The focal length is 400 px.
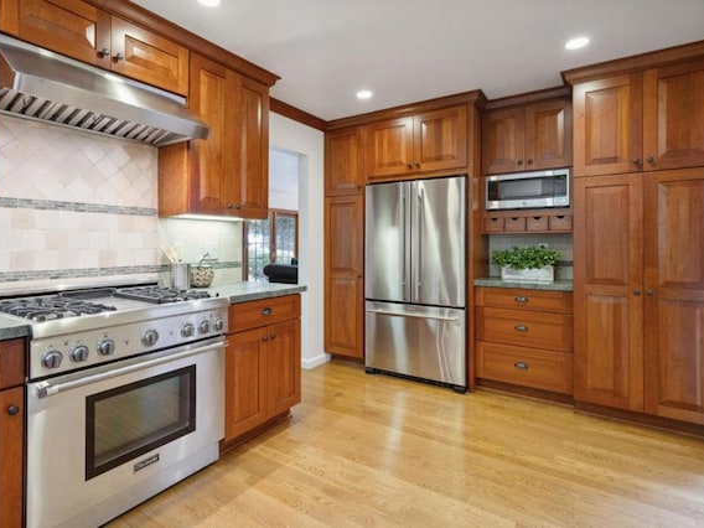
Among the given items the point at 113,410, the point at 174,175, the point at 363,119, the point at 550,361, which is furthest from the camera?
the point at 363,119

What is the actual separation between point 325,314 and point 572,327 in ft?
7.40

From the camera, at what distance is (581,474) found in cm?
219

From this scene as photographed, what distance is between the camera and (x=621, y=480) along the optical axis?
83.8 inches

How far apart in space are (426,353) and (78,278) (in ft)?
8.76

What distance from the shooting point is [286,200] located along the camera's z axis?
8963 mm

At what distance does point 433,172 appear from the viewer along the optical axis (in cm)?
358

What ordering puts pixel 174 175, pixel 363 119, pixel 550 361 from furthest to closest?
pixel 363 119, pixel 550 361, pixel 174 175

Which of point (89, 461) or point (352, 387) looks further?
point (352, 387)

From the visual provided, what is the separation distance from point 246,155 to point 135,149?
0.67 metres

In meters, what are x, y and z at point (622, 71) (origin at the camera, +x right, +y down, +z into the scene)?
(1.87, -1.33, 2.78)

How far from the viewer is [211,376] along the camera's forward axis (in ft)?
7.02

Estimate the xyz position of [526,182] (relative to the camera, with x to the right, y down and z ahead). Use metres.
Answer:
(1.49, -0.69, 3.44)

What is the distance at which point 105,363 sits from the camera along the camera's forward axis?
1.66 m

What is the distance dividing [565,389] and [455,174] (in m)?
1.94

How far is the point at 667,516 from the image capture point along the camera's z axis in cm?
185

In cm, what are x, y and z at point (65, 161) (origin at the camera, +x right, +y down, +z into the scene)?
(-151, -54, 208)

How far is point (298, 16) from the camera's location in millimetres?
2209

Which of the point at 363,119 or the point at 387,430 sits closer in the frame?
the point at 387,430

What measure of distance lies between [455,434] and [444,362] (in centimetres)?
88

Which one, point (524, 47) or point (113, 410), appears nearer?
point (113, 410)

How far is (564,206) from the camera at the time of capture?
3278 mm

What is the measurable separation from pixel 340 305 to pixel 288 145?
165 cm
